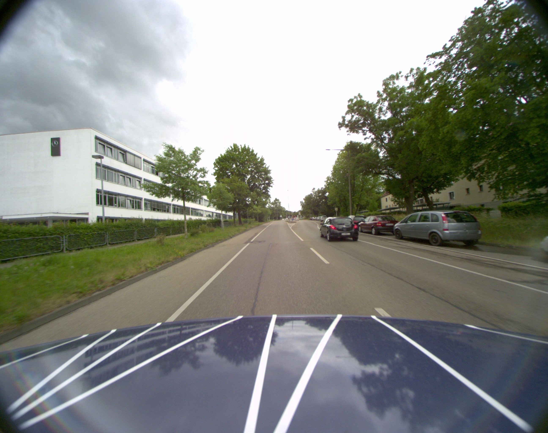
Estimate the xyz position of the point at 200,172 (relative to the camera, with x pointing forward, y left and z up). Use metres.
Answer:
(12.28, 4.77, 2.95)

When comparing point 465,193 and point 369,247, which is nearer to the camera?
point 369,247

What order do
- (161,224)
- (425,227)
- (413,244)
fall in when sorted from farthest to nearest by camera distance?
(161,224)
(413,244)
(425,227)

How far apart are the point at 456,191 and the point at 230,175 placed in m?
38.9

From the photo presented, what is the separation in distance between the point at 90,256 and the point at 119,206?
30.6m

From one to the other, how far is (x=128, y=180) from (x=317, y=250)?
38.4 meters

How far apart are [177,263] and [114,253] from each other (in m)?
3.14

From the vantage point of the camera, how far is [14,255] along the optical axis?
26.1ft

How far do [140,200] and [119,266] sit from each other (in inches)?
1369

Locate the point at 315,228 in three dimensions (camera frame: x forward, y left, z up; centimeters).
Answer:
(2384, -501, -126)

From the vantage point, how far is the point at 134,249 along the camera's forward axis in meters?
8.49

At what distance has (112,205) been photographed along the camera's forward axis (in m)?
31.1

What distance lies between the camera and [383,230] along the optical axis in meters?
13.3

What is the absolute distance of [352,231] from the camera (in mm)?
9936

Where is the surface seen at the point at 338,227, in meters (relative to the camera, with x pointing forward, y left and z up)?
(10.16, -3.32, -0.45)

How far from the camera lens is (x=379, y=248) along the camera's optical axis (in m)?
9.08

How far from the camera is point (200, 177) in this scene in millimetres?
12656

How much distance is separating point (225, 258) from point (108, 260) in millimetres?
3964

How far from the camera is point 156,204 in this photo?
38.2 metres

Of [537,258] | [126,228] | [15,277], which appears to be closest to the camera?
[15,277]

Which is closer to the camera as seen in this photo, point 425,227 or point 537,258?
point 537,258

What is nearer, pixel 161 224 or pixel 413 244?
pixel 413 244

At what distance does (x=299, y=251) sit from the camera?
9010mm
